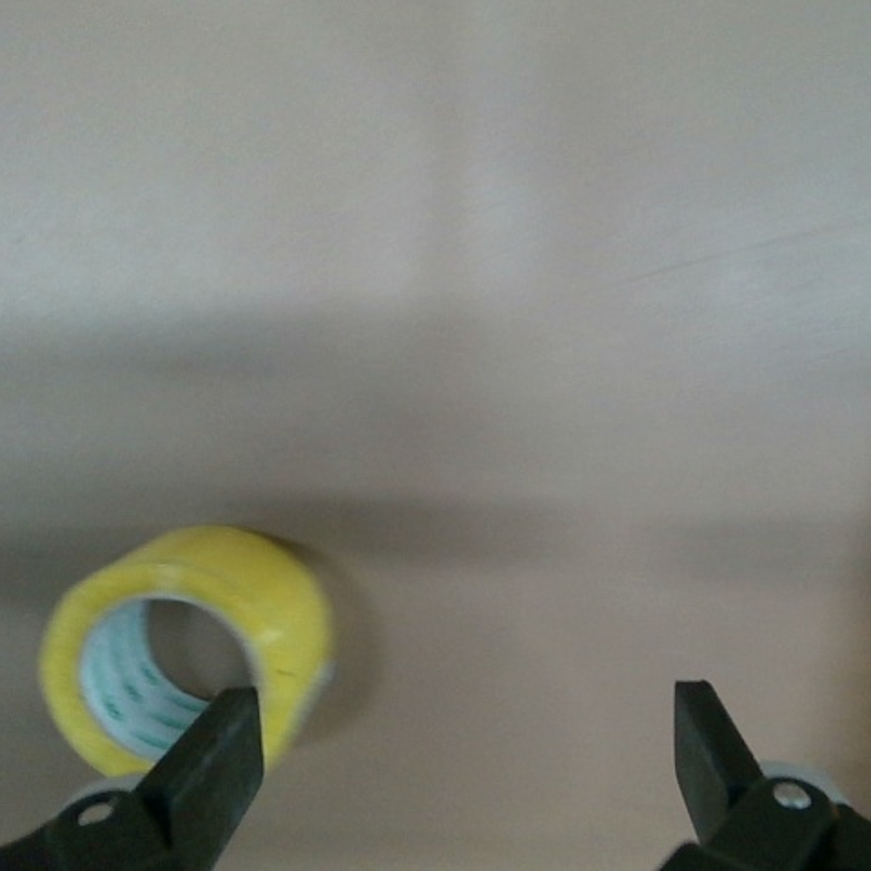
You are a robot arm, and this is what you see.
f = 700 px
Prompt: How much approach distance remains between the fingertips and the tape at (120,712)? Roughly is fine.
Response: About 12 cm.

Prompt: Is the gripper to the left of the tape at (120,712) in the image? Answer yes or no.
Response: No.

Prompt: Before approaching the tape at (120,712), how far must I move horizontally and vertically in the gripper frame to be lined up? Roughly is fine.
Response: 15 cm left; 7 cm down.

